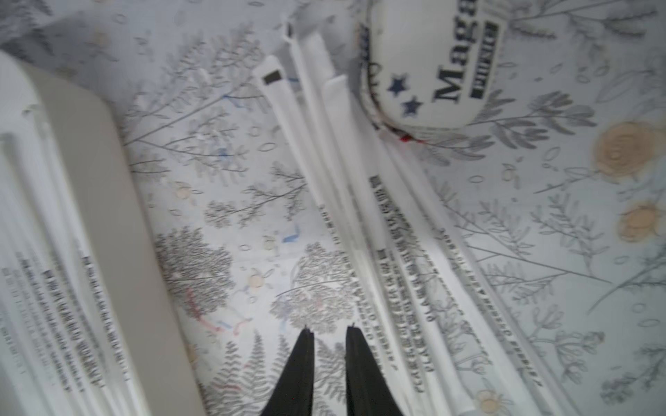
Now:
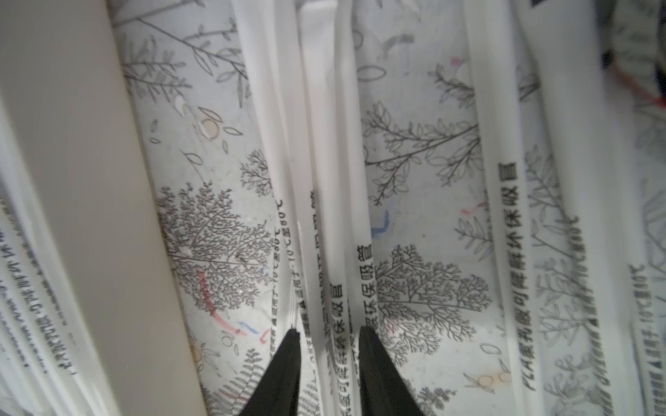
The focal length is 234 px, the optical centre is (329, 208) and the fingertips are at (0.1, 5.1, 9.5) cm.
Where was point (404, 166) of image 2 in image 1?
[299, 194]
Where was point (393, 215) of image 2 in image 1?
[301, 225]
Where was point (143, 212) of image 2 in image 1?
[144, 251]
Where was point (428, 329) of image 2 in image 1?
[343, 299]
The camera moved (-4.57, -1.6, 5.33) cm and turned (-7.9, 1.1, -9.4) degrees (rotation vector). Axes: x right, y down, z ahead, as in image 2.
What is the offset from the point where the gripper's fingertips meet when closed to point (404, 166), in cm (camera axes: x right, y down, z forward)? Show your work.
In image 1: (299, 194)
Lens distortion: small
With the camera's turn undone = (299, 194) rotated by (7.9, -1.1, 9.4) degrees = (299, 156)
Shift in x = 299 - 404 = -105 px
Pixels from centre = 299 - 329 = -30 px
Depth = (focal length * move right - pixels from centre * move ahead) / shift = (234 * (-4.57) - (-30) * 5.33) / (-105) = (-1069.38 - (-159.9)) / (-105) = -909.48 / (-105) = 8.7 cm
Right of the camera ~ 2.8 cm
Down from the camera ~ -1.4 cm
Offset = (right, down, depth) - fingertips = (2.8, -1.4, 8.7) - (0.1, 5.1, 9.5) = (2.7, -6.5, -0.8) cm
Would closing now pinch that exact spot? no
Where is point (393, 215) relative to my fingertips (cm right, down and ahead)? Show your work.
In image 1: (301, 225)
Lens distortion: small
With the camera's turn undone = (301, 225) rotated by (7.9, -1.1, 9.4) degrees = (297, 188)
Shift in x = 297 - 393 = -96 px
Pixels from centre = 297 - 329 = -32 px
Depth = (focal length * move right - pixels from centre * move ahead) / shift = (234 * (-4.57) - (-32) * 5.33) / (-96) = (-1069.38 - (-170.56)) / (-96) = -898.82 / (-96) = 9.4 cm
Right of the camera = (x - centre x) * depth / focal length = (393 - 329) * 9.4 / 234 = 2.6 cm
Down from the camera = (y - centre y) * depth / focal length = (215 - 208) * 9.4 / 234 = 0.3 cm
Offset = (right, down, depth) - fingertips = (2.6, 0.3, 9.4) - (0.1, 5.1, 9.5) = (2.5, -4.8, -0.1) cm
Would closing now pinch that exact spot? no
